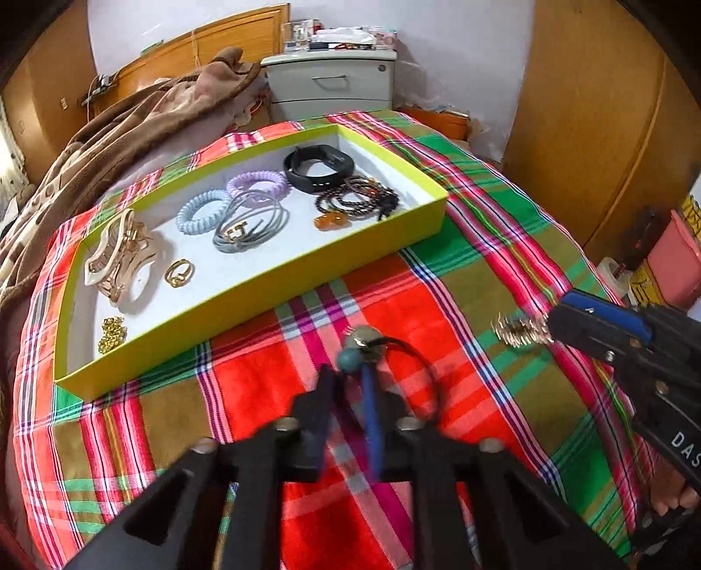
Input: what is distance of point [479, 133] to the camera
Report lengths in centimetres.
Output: 92.0 centimetres.
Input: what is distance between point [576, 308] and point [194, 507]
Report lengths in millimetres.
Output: 154 millimetres.
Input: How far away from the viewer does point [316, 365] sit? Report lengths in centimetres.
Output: 12.9 centimetres.
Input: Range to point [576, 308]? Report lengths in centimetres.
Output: 8.9 centimetres.
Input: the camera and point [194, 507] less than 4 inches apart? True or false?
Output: True.
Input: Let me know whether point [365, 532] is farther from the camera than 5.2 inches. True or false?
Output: False.
